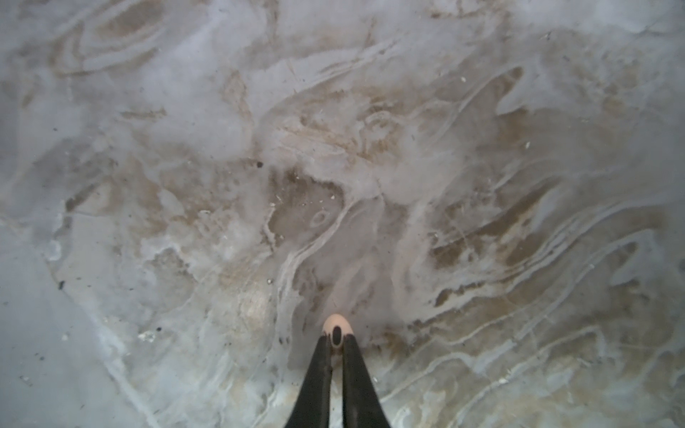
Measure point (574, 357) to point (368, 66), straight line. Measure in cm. 16.0 centimeters
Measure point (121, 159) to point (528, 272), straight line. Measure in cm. 18.8 centimeters
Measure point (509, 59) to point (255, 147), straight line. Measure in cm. 11.7 centimeters
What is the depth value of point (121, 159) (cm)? 10.2 centimeters
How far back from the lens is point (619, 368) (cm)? 11.6 centimeters
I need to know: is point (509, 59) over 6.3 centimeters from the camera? yes
